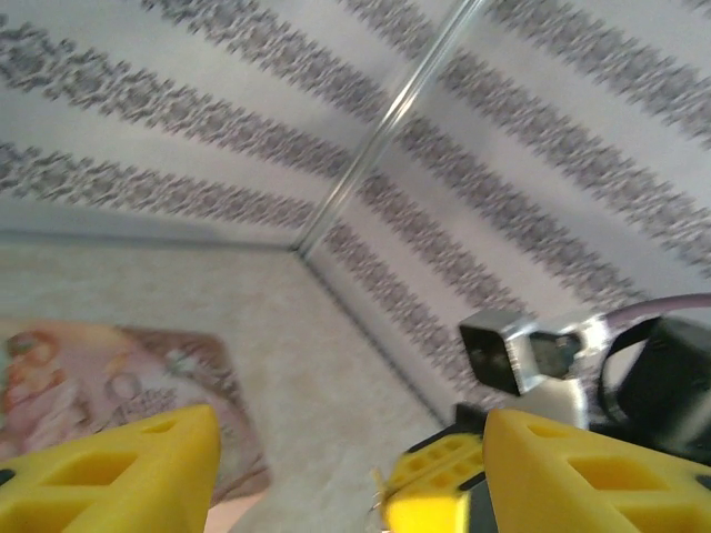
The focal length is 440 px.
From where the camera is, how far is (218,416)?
0.391 metres

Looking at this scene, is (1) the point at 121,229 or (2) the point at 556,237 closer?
(1) the point at 121,229

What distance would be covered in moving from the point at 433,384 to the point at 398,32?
63.3 cm

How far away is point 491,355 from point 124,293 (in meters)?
0.485

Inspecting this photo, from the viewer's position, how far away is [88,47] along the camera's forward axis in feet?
1.542

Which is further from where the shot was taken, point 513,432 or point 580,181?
point 580,181

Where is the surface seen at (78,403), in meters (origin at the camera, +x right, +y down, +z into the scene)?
(-0.203, 0.100, 0.325)

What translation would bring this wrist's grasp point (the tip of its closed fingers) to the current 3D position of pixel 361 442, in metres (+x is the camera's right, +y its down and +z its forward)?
(0.018, 0.205, 0.510)

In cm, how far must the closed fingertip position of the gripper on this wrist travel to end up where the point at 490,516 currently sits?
14.7

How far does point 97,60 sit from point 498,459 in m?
0.574

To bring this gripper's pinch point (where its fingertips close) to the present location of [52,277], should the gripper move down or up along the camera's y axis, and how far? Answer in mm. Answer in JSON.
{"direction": "up", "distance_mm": 26}

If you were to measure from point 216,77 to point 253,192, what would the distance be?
237mm

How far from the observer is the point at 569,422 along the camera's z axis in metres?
0.226

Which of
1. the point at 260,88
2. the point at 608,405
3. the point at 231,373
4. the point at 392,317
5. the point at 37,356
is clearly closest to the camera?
the point at 608,405

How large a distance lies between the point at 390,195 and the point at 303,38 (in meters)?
0.345

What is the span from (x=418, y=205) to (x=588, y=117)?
31.6 centimetres

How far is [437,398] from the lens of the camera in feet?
2.696

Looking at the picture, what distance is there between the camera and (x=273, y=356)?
0.637 m

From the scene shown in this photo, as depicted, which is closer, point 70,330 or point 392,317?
point 70,330

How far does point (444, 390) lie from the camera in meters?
0.817

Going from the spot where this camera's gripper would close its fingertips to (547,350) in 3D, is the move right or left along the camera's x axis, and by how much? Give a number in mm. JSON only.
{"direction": "right", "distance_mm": 100}

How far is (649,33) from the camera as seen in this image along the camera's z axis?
0.636 meters

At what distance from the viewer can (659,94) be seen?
63.0 centimetres

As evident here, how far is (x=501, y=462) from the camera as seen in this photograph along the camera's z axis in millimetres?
85

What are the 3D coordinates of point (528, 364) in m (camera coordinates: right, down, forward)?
(0.094, 0.049, 0.226)

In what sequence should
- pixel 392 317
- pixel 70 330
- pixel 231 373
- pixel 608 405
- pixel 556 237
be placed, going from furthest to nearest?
pixel 392 317
pixel 556 237
pixel 231 373
pixel 70 330
pixel 608 405

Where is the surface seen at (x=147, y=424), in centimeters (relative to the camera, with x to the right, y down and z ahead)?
(-3.7, 2.9, 8.1)
